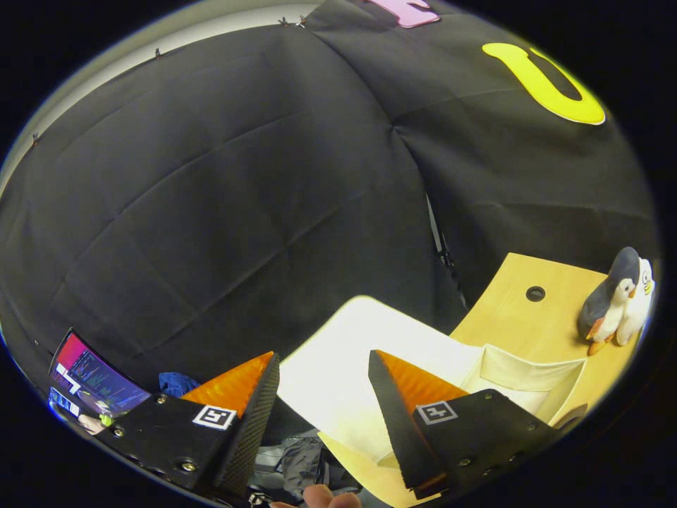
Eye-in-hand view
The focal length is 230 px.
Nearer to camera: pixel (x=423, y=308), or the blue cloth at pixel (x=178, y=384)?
Between pixel (x=423, y=308) and the blue cloth at pixel (x=178, y=384), the one more in the foreground is the blue cloth at pixel (x=178, y=384).
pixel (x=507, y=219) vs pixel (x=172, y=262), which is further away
Depth comparison of pixel (x=507, y=219) and pixel (x=172, y=262): the farther is pixel (x=507, y=219).
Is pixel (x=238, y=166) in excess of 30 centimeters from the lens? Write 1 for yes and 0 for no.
1
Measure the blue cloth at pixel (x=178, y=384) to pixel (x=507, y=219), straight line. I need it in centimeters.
Measured in 3D, the distance from the blue cloth at pixel (x=178, y=384) to pixel (x=507, y=219) is 125.2 centimeters.
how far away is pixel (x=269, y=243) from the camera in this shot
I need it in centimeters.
The camera is separated from pixel (x=269, y=243) by 60.7 centimeters.
